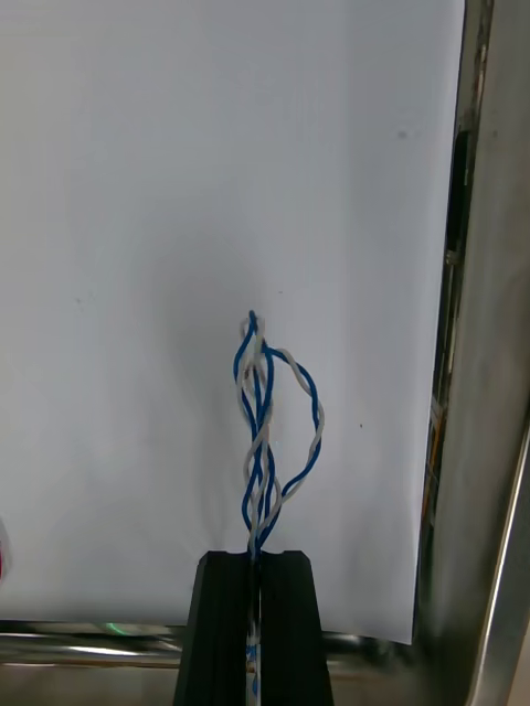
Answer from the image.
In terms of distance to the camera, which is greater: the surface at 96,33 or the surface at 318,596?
The surface at 318,596
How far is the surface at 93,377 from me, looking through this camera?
Approx. 0.133 m
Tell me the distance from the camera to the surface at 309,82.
Approx. 0.098 m
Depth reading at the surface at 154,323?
Approx. 0.124 m
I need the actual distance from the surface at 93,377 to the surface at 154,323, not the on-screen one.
Approx. 0.027 m
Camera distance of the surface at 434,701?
Approx. 0.144 m
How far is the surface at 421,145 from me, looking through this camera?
Approx. 0.102 m
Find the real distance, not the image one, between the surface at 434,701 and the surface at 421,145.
Approx. 0.172 m
